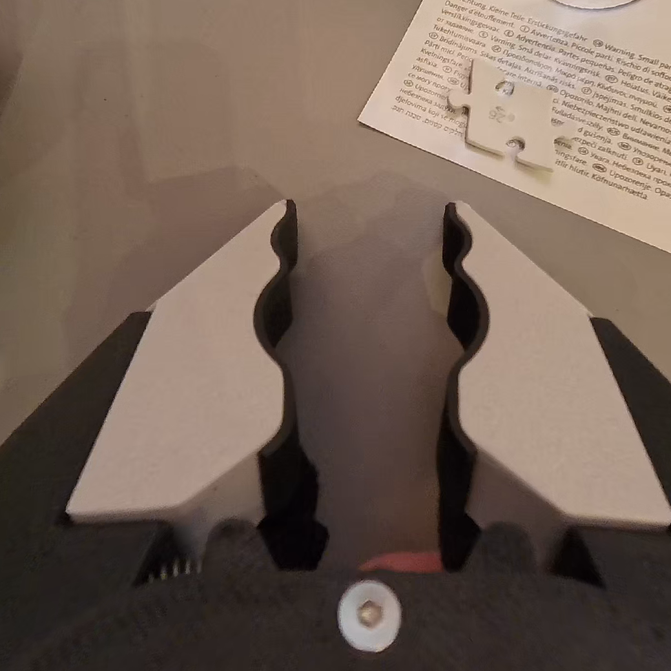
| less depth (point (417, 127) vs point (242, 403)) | point (242, 403) |
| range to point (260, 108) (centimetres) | 16.1 |
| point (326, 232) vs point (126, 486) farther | point (326, 232) |
